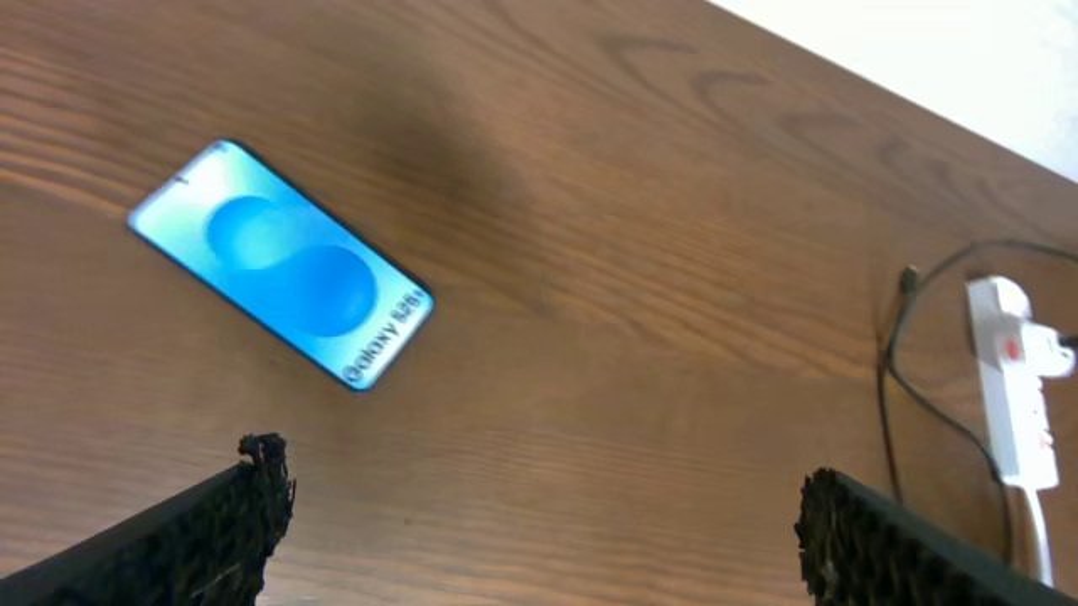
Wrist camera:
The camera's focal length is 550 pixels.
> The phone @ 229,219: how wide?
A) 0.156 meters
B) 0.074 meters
B
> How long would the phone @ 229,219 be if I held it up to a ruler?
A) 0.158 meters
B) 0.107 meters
A
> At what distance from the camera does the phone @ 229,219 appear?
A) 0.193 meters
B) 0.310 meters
B
